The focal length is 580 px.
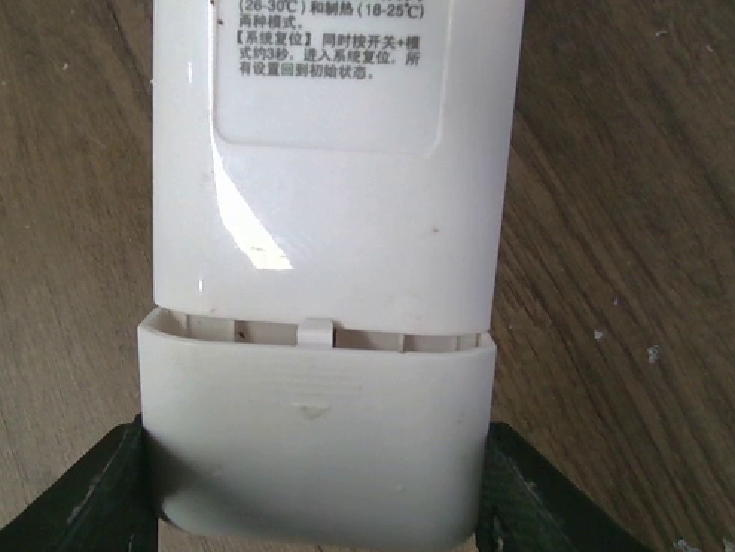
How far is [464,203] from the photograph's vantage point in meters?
0.082

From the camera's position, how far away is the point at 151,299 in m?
0.242

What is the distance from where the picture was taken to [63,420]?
0.228 meters

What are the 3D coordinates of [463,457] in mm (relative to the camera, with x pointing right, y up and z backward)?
(14, -27, -89)

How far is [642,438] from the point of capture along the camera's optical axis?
9.57 inches

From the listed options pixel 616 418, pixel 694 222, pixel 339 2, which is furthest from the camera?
pixel 694 222

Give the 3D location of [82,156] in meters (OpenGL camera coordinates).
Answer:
(-0.130, 0.054, -0.253)

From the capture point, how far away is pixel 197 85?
3.09 inches

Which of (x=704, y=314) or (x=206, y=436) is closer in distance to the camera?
(x=206, y=436)

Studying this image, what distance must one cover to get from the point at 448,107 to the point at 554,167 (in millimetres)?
204

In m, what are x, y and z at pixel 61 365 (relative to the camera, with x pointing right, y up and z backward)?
(-0.126, -0.037, -0.233)

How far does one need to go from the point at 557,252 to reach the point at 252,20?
0.208 metres

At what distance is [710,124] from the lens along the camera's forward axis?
278 millimetres

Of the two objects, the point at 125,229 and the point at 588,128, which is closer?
the point at 125,229

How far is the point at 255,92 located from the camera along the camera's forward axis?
78 mm

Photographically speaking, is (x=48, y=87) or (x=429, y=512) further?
(x=48, y=87)

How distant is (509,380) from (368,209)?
18.1 centimetres

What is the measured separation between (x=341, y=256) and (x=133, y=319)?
0.185 meters

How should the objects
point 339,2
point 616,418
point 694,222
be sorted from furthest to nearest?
point 694,222, point 616,418, point 339,2

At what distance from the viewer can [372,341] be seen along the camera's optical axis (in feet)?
0.282

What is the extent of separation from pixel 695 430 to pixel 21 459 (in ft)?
0.890

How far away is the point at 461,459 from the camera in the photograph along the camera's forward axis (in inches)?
3.51

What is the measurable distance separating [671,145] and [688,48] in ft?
0.179
